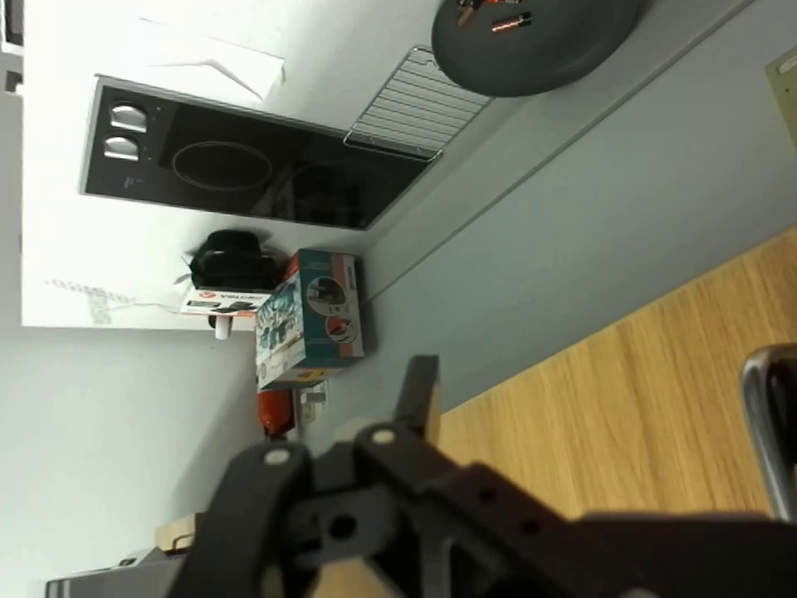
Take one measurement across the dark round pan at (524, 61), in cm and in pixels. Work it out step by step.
Actual span ≈ 23.9 cm
Edges: (432, 48), (616, 48)
Span in pixels = 616 − 432 = 184 px
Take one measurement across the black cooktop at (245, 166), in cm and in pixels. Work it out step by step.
Actual span ≈ 49.3 cm
Edges: (91, 134), (396, 198)
Span in pixels = √((396 − 91)² + (198 − 134)²) = 312 px
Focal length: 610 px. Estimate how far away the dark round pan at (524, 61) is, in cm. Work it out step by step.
Distance = focal length × actual span / span in pixels = 610 × 23.9 / 184 = 79.2 cm
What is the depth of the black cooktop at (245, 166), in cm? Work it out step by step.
Distance = focal length × actual span / span in pixels = 610 × 49.3 / 312 = 96.4 cm
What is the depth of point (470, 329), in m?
1.052
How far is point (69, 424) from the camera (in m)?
1.489
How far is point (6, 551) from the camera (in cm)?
134.1
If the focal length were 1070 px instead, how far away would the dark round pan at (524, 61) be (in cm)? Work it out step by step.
Distance = focal length × actual span / span in pixels = 1070 × 23.9 / 184 = 139.0 cm
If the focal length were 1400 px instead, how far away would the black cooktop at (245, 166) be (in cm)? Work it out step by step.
Distance = focal length × actual span / span in pixels = 1400 × 49.3 / 312 = 221.2 cm
